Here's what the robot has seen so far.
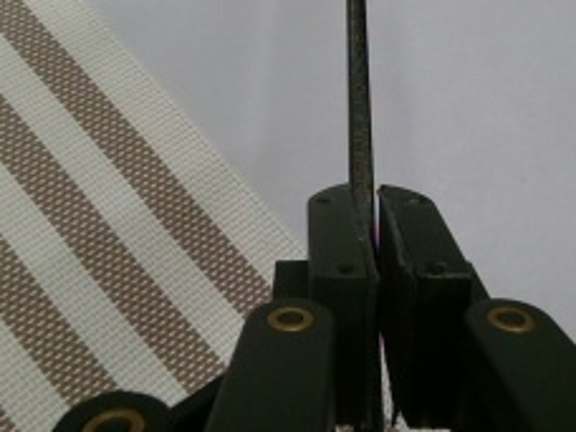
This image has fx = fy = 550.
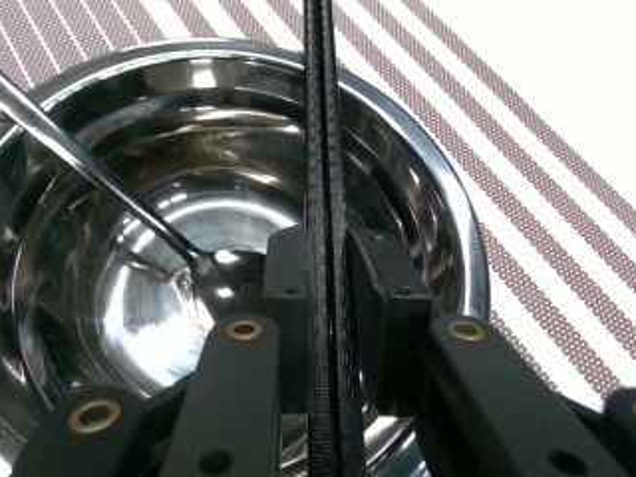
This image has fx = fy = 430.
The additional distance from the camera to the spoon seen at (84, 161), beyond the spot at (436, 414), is 46 millimeters.
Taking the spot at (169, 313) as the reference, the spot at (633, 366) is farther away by 26 millimeters.
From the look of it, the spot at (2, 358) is 97 millimeters from the camera.
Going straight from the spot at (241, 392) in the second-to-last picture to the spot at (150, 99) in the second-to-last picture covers 127 millimeters.
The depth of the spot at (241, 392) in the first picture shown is 59 millimeters.
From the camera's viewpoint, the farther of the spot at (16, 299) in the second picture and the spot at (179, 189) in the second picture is the spot at (179, 189) in the second picture.
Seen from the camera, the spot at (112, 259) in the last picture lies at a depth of 138 millimeters.
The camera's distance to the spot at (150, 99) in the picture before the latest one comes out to 168 millimeters.
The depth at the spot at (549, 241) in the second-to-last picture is 170 millimeters.
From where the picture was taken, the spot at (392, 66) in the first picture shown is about 184 millimeters away.
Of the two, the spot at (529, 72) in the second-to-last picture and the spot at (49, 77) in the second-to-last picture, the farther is the spot at (529, 72) in the second-to-last picture.
